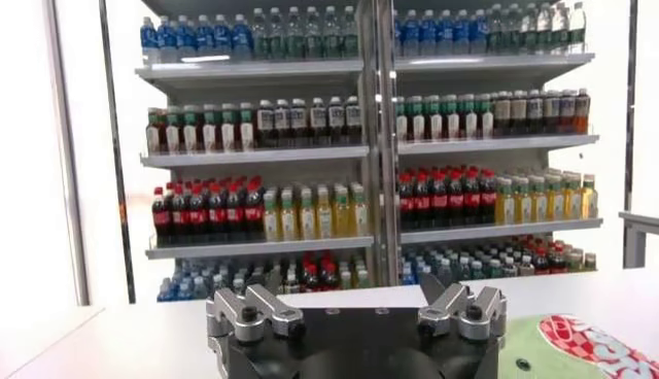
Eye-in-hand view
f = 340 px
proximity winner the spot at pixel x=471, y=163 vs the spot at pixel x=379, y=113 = the spot at pixel x=379, y=113
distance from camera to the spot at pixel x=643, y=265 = 1.24 m
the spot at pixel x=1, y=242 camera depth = 1.85 m
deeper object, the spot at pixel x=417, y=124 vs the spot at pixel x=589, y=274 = the spot at pixel x=417, y=124
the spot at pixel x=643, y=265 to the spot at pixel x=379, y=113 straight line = 1.12 m
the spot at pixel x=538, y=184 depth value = 1.40 m
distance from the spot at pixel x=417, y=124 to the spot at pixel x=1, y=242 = 2.28 m
